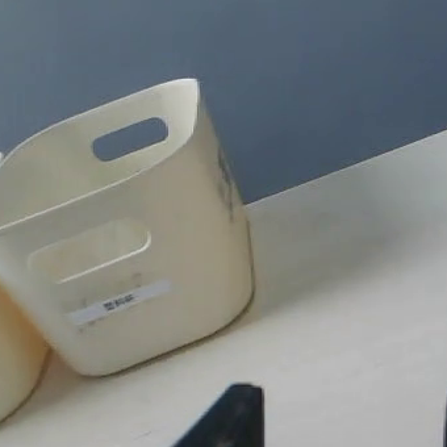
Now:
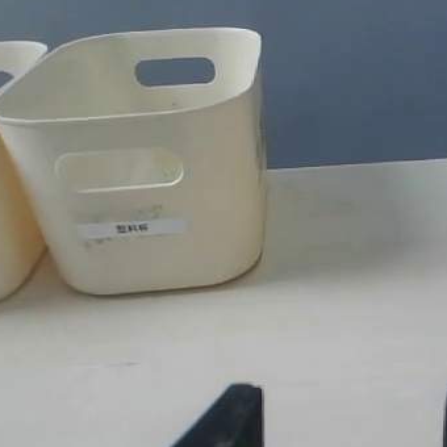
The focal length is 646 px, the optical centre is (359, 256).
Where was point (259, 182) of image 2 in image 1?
[232, 220]
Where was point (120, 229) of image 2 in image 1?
[107, 306]
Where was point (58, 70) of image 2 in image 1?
[16, 172]
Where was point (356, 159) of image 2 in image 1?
[337, 168]
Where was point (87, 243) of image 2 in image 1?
[82, 329]
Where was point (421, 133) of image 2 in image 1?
[391, 124]
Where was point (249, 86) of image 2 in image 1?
[191, 133]
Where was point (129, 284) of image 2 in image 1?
[135, 356]
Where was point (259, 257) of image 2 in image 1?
[254, 293]
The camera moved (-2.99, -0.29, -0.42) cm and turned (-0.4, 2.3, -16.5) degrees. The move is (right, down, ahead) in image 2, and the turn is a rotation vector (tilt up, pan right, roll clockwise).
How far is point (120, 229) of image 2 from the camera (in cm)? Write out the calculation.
Match in image 1: (107, 306)
Lens distortion: small
With the camera's turn undone = (107, 306) rotated by (0.4, -2.3, 16.5) degrees = (74, 224)
Shift in x = 74 − 120 = -46 px
Pixels from centre = 74 − 359 = -285 px
Depth = (focal length × move right − pixels from centre × move ahead) / shift = (646 × (-2.99) − (-285) × (-0.42)) / (-46) = (-1931.54 − 119.7) / (-46) = -2051.24 / (-46) = 44.6 cm
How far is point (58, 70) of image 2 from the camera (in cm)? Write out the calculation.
Match in image 1: (16, 172)
Lens distortion: too large to triangulate
Depth by eye ≈ 55.5 cm
